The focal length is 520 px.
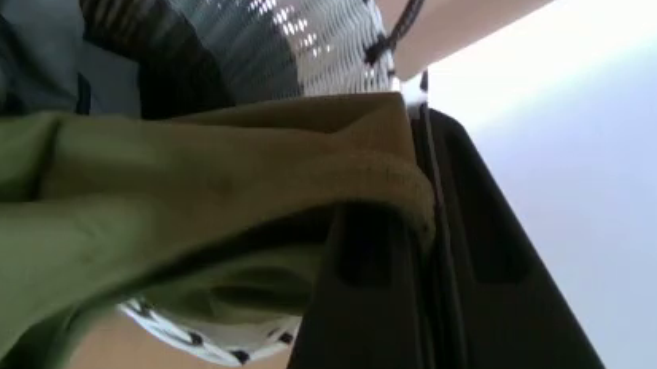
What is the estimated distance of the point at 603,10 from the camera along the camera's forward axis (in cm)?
68.0

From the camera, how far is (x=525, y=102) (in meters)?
0.798

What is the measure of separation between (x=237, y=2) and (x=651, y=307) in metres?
0.628

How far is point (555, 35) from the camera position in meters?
0.748

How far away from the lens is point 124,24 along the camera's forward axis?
2.184ft

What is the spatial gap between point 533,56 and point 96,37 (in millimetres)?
633

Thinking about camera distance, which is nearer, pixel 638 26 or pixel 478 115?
pixel 638 26

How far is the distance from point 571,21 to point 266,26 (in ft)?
1.538

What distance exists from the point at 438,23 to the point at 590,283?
1.527 ft

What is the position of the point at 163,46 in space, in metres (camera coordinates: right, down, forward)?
(-0.213, -0.179, 0.678)

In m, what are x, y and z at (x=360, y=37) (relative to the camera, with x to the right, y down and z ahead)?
(0.027, -0.126, 0.434)

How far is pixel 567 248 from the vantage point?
0.734 metres

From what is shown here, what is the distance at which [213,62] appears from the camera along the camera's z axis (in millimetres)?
631

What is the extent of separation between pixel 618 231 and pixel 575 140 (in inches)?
5.61

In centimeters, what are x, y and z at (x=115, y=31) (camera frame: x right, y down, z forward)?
(-27.2, -19.7, 67.2)

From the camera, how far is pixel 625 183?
2.194 ft

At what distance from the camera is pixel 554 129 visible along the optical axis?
755 millimetres

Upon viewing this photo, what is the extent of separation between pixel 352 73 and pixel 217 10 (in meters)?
0.223

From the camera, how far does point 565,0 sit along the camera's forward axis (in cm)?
72.3
